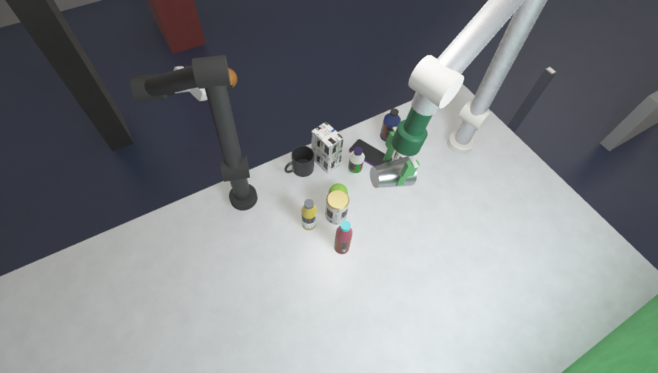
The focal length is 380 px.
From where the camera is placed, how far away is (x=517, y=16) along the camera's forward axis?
1.010 metres

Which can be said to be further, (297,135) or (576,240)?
(297,135)

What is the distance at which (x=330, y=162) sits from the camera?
1.360 metres

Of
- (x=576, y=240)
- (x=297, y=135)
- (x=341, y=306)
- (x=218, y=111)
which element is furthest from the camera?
(x=297, y=135)

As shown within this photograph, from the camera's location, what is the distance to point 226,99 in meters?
0.985

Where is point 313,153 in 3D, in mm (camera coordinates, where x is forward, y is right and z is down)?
(1351, -53, -116)

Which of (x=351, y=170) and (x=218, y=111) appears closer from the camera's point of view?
(x=218, y=111)

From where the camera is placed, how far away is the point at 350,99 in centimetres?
244.1

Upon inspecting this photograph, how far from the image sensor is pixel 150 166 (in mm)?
2104

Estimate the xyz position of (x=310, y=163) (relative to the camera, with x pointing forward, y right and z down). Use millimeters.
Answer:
(1342, -64, -80)

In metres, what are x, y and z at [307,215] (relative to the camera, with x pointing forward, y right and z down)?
(1.196, -0.066, 0.090)

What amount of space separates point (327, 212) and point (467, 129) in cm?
59.9

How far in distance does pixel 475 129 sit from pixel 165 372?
4.105ft

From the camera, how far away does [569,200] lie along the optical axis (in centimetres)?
139.2

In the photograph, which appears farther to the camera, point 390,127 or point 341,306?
point 390,127

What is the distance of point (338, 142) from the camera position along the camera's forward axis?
1.294m

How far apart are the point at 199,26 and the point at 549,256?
2395 mm

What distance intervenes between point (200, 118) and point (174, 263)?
1.306 metres

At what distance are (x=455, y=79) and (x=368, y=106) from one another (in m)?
1.672

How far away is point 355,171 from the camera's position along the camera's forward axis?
54.43 inches

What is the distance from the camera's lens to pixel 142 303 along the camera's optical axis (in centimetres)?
113.3

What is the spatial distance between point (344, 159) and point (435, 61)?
2.255ft

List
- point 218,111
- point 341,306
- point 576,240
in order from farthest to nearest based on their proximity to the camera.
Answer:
point 576,240 > point 341,306 > point 218,111
